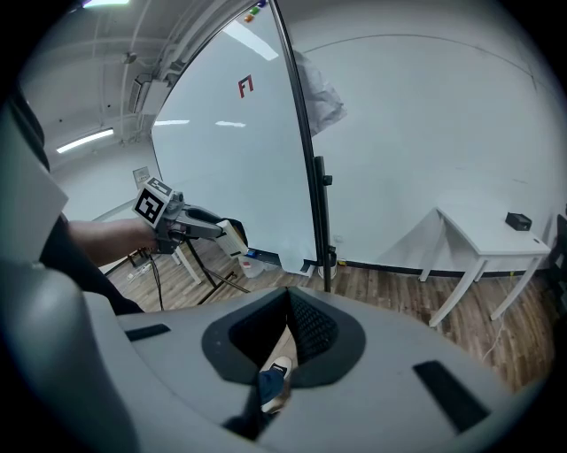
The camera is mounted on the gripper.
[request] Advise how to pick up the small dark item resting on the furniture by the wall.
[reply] Grip it gently by opposite sides.
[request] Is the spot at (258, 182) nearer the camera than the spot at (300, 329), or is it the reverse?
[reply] the spot at (300, 329)
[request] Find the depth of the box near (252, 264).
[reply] 1491 millimetres
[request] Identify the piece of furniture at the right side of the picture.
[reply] It is a white table with angled legs.
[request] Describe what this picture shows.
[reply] A fisheye view of a room with a wood-look floor shows a large whiteboard with red marks, a white table on the right, and a hand-held gripper with a black-and-white marker holding a pale block on the left.
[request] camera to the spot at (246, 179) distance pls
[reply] 415 millimetres
